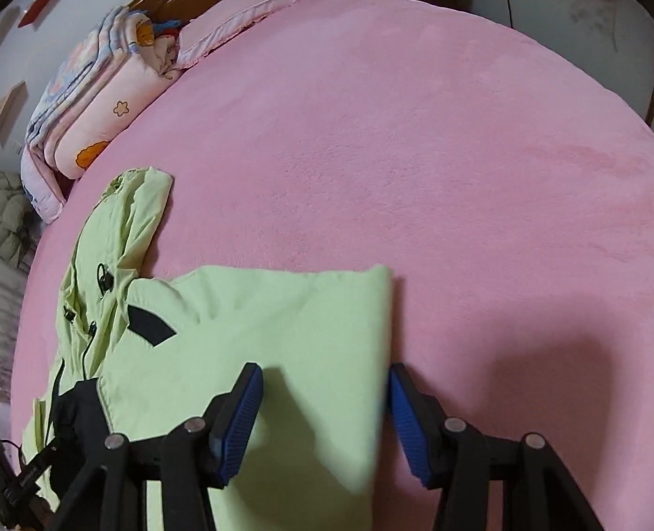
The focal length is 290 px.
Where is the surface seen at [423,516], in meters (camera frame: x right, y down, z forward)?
(0.040, 0.100, 0.077)

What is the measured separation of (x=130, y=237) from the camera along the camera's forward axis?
0.24 metres

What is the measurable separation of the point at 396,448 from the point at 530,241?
0.11 metres

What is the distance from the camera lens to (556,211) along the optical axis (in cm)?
11.3

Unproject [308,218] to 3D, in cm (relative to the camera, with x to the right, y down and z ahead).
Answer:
(-1.1, -3.0, 18.1)

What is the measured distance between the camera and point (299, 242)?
0.574ft

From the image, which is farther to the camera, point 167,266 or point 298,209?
point 167,266

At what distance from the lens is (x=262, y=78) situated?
0.36 m

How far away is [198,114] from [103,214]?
0.24m

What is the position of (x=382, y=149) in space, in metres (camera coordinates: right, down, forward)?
(0.038, -0.081, 0.183)

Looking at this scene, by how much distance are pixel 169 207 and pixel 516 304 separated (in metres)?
0.32

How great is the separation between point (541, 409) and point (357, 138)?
203 mm

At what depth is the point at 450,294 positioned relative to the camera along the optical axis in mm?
120

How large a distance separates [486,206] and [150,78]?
1.08 meters

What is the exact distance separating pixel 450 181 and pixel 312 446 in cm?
15.4

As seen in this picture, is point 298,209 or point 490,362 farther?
point 298,209

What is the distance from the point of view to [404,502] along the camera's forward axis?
0.08 meters

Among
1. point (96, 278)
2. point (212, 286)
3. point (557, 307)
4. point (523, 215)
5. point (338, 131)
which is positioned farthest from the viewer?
point (96, 278)

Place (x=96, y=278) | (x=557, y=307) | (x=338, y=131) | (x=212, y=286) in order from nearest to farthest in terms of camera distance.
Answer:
(x=557, y=307) → (x=212, y=286) → (x=338, y=131) → (x=96, y=278)

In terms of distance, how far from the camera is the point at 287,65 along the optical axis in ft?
1.14

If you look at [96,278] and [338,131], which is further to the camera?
[96,278]

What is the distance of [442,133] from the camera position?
16.9 centimetres

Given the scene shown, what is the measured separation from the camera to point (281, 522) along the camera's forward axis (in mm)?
86
